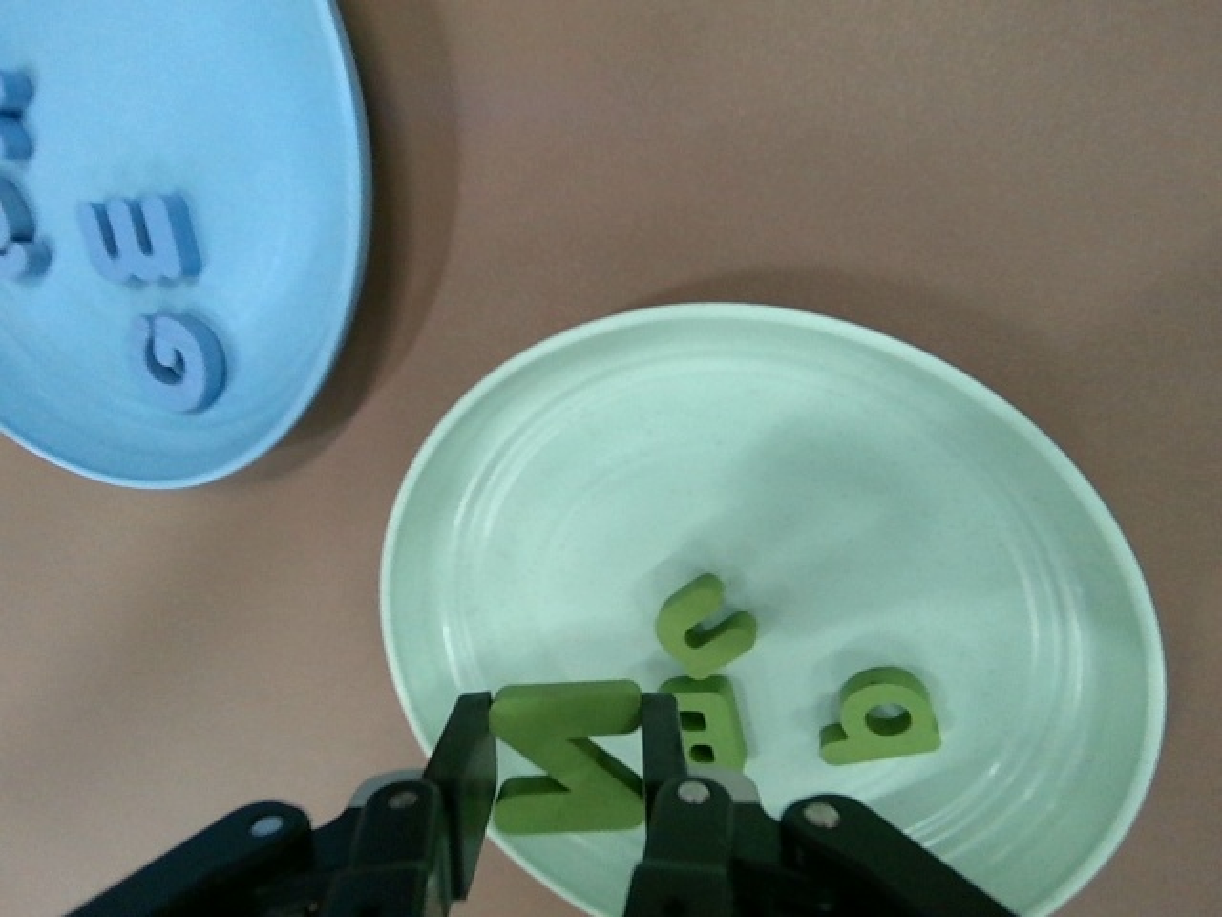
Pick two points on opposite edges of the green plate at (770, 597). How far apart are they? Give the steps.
True size: about 18.2 cm
Edge pixels: (408, 474), (1163, 681)
Size in pixels = sqrt((1163 - 408)^2 + (681 - 474)^2) = 783 px
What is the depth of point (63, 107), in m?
0.219
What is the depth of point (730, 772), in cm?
13.5
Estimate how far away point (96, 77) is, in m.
0.213
